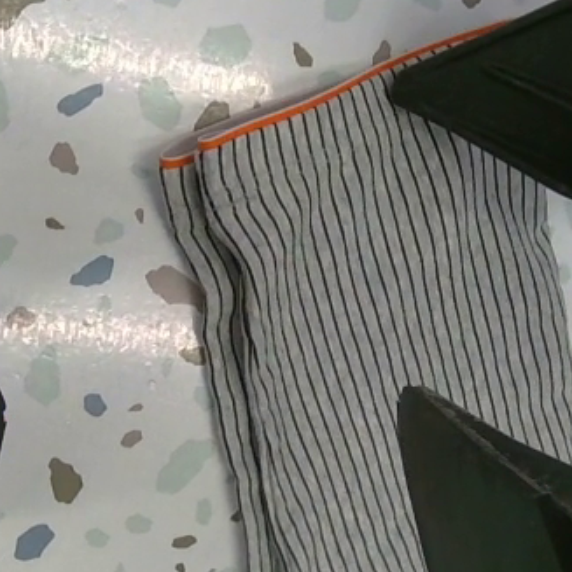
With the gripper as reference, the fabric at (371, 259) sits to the right.
